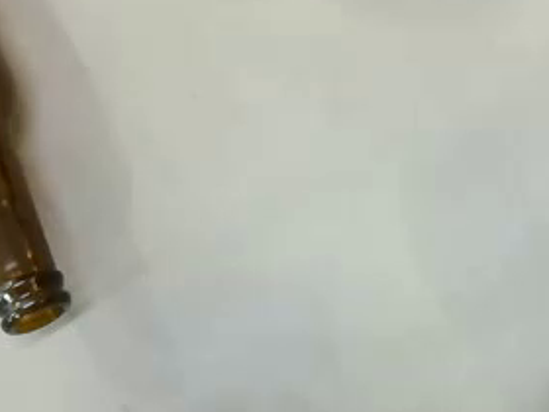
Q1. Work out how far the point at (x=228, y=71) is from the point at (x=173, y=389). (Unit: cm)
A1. Roughly 11.8 centimeters.

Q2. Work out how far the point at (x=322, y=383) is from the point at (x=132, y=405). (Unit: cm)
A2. Roughly 6.8 centimeters.

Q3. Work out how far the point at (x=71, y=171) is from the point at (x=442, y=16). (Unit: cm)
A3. Roughly 15.1 centimeters.

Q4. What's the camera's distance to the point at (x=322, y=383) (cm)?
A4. 23.4 centimeters, roughly.

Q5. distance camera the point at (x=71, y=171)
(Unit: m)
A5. 0.266 meters or so.

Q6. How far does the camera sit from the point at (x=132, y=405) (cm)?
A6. I'd estimate 24.2 centimeters.

